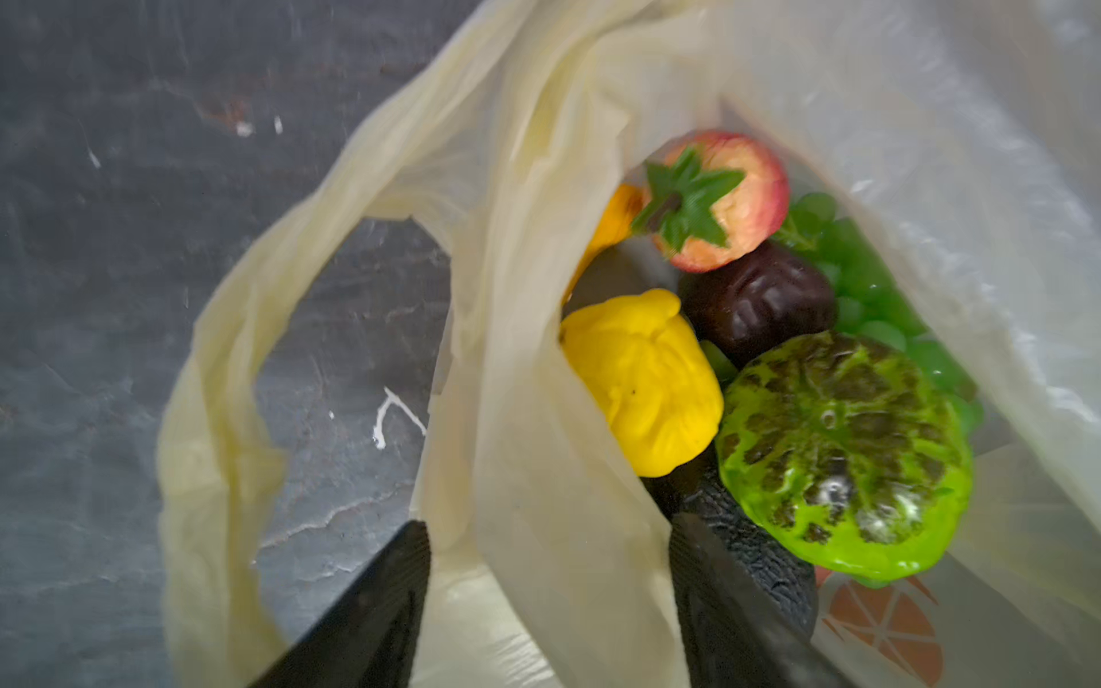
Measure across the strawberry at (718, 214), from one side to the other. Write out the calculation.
Physical span: about 4.8 cm
Endpoints: (676, 146), (743, 254)
Apparent span = sqrt((743 - 676)^2 + (254 - 146)^2) = 127 px
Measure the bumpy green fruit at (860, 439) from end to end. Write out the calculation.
Physical span: about 7.2 cm
Endpoints: (778, 540), (919, 368)
Apparent span = sqrt((919 - 778)^2 + (540 - 368)^2) = 222 px
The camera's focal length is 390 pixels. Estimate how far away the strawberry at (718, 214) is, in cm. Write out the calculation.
Distance = focal length * physical span / apparent span = 390 * 4.8 / 127 = 14.7 cm
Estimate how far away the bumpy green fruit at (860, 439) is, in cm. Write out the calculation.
Distance = focal length * physical span / apparent span = 390 * 7.2 / 222 = 12.6 cm
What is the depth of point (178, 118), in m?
0.171
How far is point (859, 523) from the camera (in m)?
0.117
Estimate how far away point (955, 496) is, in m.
0.116
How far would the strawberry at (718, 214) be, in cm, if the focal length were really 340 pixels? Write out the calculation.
Distance = focal length * physical span / apparent span = 340 * 4.8 / 127 = 12.9 cm
